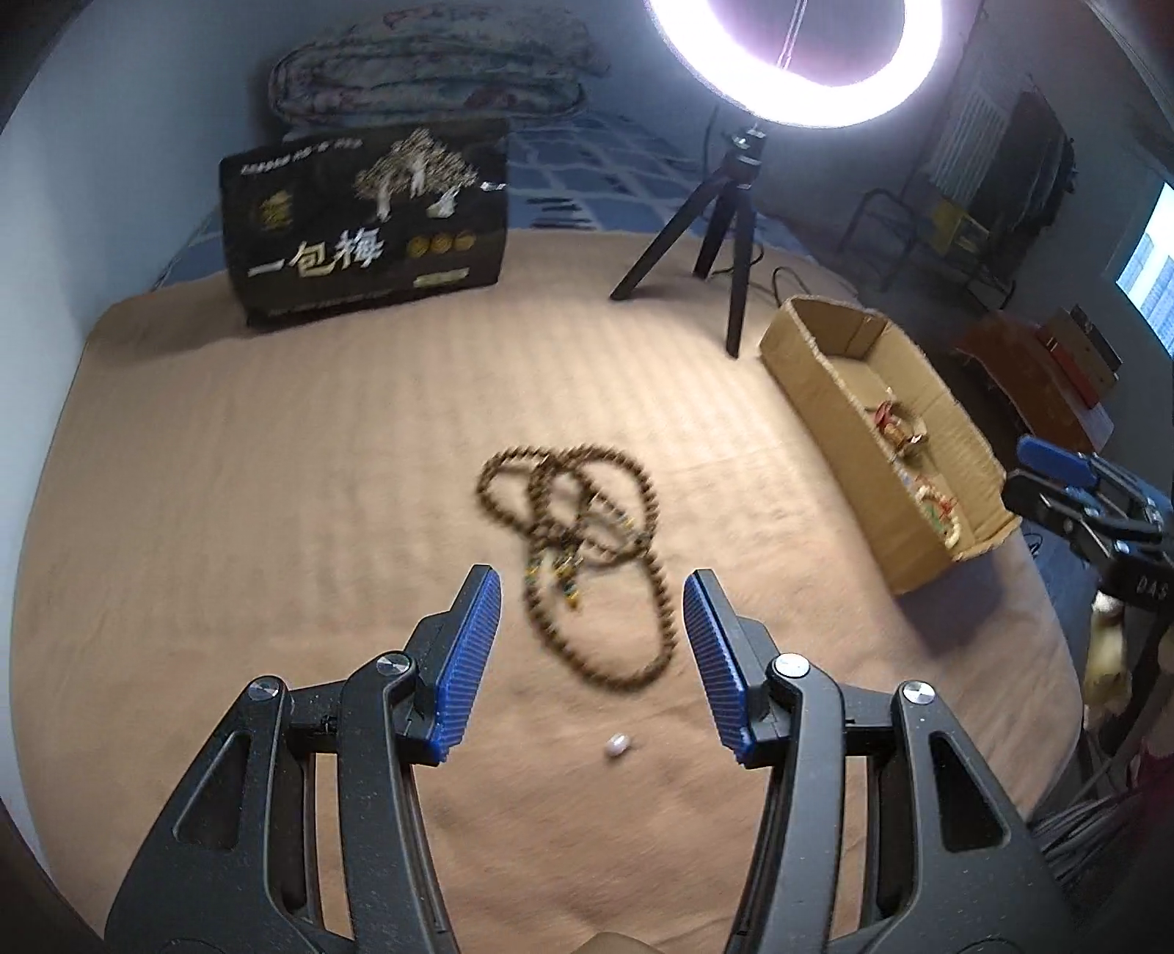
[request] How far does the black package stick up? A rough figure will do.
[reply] 14 cm
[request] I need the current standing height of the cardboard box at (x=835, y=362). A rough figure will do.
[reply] 7 cm
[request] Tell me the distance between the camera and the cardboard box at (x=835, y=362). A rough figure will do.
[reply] 41 cm
